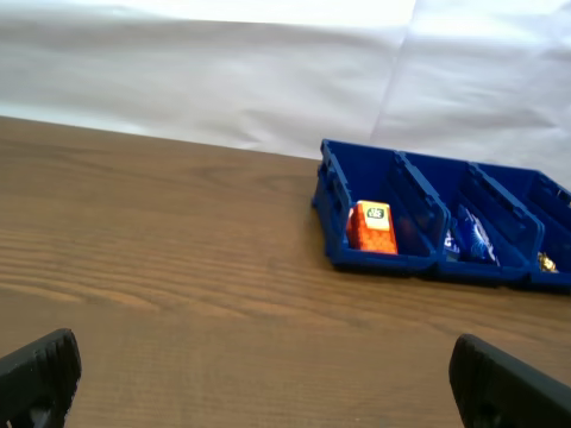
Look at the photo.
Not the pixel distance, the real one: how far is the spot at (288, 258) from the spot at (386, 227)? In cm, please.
10.4 centimeters
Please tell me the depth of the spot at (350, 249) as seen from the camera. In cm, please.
37.3 centimeters
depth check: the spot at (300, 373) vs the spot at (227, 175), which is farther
The spot at (227, 175)
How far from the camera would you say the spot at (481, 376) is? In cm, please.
8.2 centimeters
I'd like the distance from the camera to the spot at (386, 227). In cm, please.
40.2 centimeters
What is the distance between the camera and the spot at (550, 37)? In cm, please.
55.1 centimeters
